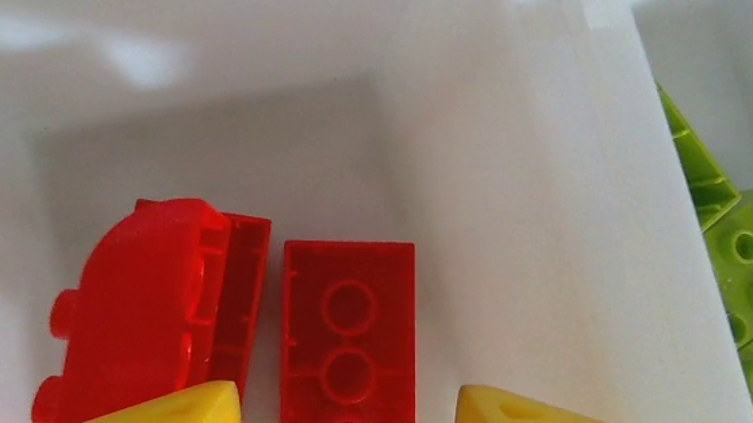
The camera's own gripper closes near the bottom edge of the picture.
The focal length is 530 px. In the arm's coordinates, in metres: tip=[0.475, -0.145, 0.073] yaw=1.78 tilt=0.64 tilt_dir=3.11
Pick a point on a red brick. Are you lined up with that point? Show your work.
Red brick: pixel (346, 373)
Where the gripper would land if lowered vertically: (326, 386)
Offset right in the picture: about 0.005 m
Offset up in the picture: about 0.002 m
Picture right, in the arm's axes = (cos(yaw), sin(yaw)) = (cos(1.78), sin(1.78)) = (-0.208, 0.978)
Picture up, in the arm's axes = (-sin(yaw), cos(yaw)) = (-0.978, -0.208)
Move = offset right * picture right + offset up * picture up = 0.005 * (-0.208, 0.978) + 0.002 * (-0.978, -0.208) = (-0.003, 0.004) m
Target = tip + move = (0.475, -0.145) + (-0.003, 0.004) = (0.472, -0.141) m
Distance to move = sqrt((-0.003)^2 + 0.004^2) = 0.005 m
Lined up (within 0.02 m)? 0.005 < 0.02, so yes
